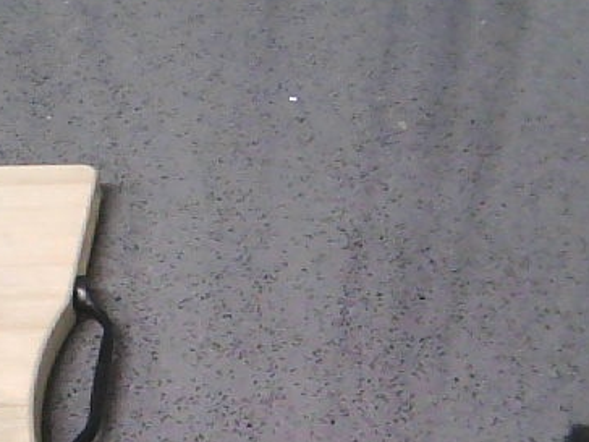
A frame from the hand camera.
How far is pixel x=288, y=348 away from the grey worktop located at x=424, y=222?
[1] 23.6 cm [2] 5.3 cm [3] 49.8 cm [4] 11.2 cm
[4]
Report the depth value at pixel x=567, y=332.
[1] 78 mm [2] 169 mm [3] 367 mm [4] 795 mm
[3]
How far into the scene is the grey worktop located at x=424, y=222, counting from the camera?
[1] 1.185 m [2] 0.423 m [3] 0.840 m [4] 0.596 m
[2]
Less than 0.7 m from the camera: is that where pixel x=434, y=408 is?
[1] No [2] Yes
[2]
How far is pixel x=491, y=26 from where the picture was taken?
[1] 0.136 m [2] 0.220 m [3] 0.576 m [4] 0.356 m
[3]
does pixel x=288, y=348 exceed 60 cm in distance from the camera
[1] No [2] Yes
[1]
